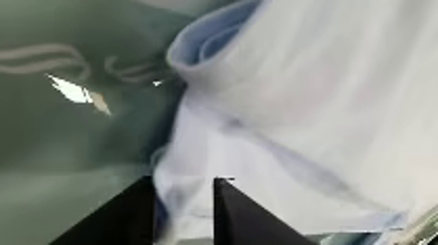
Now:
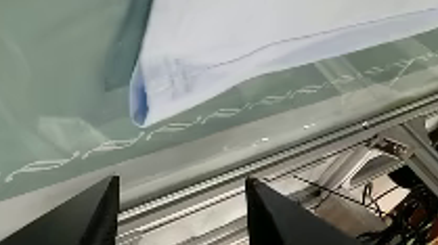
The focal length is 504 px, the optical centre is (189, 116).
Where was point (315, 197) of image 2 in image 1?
out of view
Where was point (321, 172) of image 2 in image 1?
out of view
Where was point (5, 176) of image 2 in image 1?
out of view
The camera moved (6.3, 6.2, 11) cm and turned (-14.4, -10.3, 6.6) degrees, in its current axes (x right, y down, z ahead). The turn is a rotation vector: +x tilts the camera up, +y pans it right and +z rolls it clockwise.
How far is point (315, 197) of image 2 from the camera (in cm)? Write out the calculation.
Same point in image 1: out of view, so can't triangulate
Depth by eye ≈ 54.2 cm
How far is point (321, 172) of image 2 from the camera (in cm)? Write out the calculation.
Same point in image 1: out of view, so can't triangulate
Depth by eye ≈ 49.4 cm
